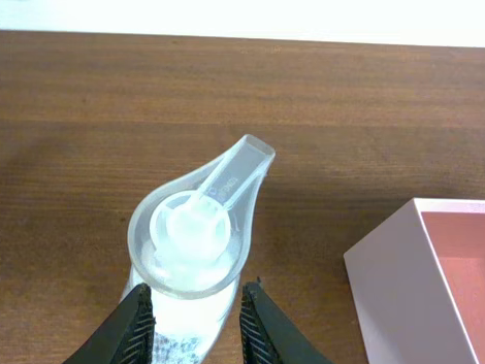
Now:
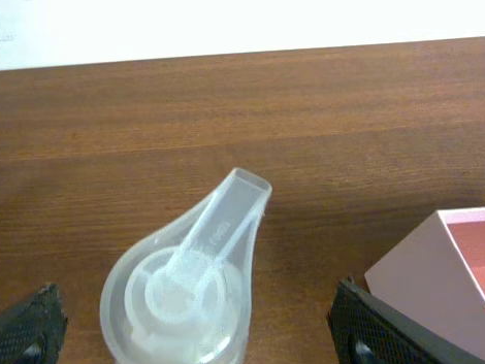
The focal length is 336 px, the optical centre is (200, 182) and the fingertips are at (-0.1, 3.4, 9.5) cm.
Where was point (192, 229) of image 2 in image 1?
[208, 178]
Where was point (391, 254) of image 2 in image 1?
[369, 236]
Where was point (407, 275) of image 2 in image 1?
[380, 256]
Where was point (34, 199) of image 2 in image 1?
[42, 158]
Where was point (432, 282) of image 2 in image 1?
[401, 261]
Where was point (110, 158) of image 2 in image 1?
[117, 126]
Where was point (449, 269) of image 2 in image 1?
[417, 251]
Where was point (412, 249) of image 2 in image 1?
[388, 232]
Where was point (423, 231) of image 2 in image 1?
[399, 216]
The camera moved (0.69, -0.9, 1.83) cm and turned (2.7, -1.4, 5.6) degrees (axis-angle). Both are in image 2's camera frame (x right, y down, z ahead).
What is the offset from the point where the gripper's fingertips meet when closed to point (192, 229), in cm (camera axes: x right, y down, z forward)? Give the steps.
Same point in image 1: (208, 178)
Lens distortion: small
Corrected for the turn = (208, 178) rotated by (-2.7, 1.4, -5.6) degrees = (217, 193)
Parallax in y = 193 - 229 = -36 px
Pixels from centre = 193 - 182 = 11 px
Depth = (focal length * move down - pixels from centre * move ahead) / parallax = (336 * (-0.9) - 11 * 1.83) / (-36) = (-302.4 - 20.13) / (-36) = -322.53 / (-36) = 9.0 cm
Right of the camera = (x - centre x) * depth / focal length = (192 - 200) * 9.0 / 336 = -0.2 cm
Down from the camera = (y - centre y) * depth / focal length = (229 - 182) * 9.0 / 336 = 1.3 cm
Offset = (right, down, depth) - fingertips = (-0.2, 1.3, 9.0) - (-0.1, 3.4, 9.5) = (-0.1, -2.1, -0.5) cm
Between the fingers? no
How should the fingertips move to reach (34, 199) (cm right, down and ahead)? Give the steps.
Same point in image 1: (42, 158)
Lens distortion: small
Corrected for the turn = (42, 158) rotated by (-2.7, 1.4, -5.6) degrees = (51, 189)
Parallax in x = 51 - 34 = 17 px
Pixels from centre = 51 - 200 = -149 px
Depth = (focal length * move right - pixels from centre * move ahead) / parallax = (336 * 0.69 - (-149) * 1.83) / 17 = (231.84 - (-272.67)) / 17 = 504.51 / 17 = 29.7 cm
Right of the camera = (x - centre x) * depth / focal length = (34 - 200) * 29.7 / 336 = -14.7 cm
Down from the camera = (y - centre y) * depth / focal length = (199 - 182) * 29.7 / 336 = 1.5 cm
Offset = (right, down, depth) - fingertips = (-14.7, 1.5, 29.7) - (-0.1, 3.4, 9.5) = (-14.6, -1.9, 20.2) cm
Between the fingers? no
